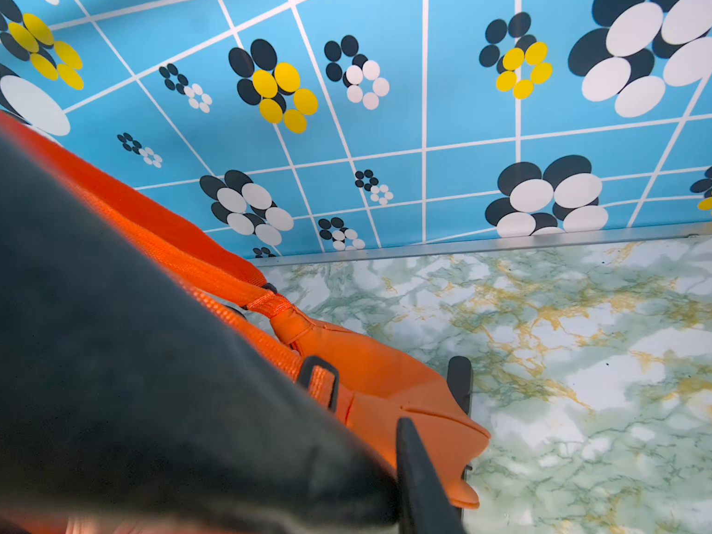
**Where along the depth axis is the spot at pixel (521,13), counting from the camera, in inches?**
11.9

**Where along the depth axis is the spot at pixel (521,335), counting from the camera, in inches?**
15.4

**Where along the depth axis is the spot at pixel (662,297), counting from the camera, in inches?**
14.5

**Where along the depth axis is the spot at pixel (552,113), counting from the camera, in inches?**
14.4

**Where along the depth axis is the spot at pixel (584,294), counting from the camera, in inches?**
15.7

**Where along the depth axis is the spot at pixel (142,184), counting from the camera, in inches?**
22.4

